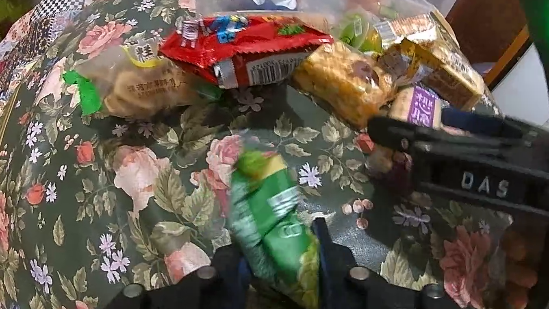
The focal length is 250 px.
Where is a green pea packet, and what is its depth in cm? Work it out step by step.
Location: (278, 245)
Endpoints: (241, 247), (304, 224)
Apparent size = sqrt((304 - 241)^2 + (247 - 224)^2) = 67 px
True size ≈ 2.6 cm
Depth = focal length * true size / apparent size = 250 * 2.6 / 67 = 9.7 cm
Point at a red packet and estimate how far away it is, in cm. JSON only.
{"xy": [233, 51], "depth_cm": 11.3}
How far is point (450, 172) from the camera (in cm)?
8.5
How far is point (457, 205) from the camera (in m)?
0.145
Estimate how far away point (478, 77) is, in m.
0.214
